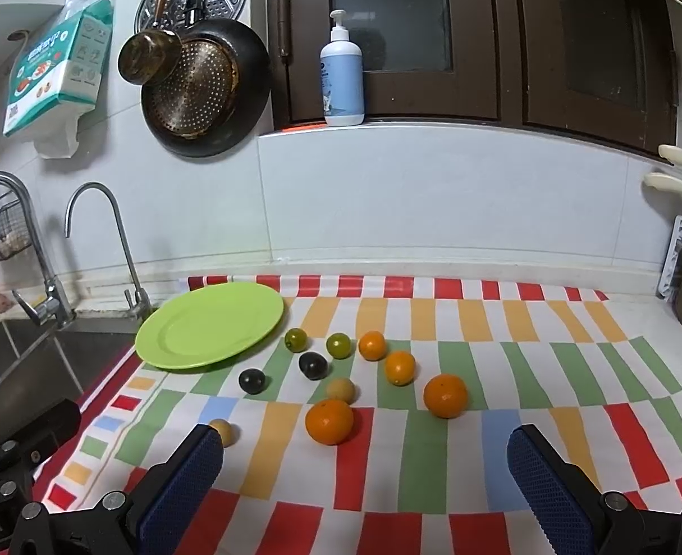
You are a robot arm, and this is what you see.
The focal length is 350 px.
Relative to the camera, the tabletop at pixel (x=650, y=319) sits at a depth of 0.38 m.
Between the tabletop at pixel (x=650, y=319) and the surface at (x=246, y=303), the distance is 0.64 m.
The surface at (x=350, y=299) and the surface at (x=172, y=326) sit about 0.27 m from each other.
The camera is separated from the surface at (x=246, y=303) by 0.50 m.
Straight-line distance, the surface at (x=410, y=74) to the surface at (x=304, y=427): 0.51 m.
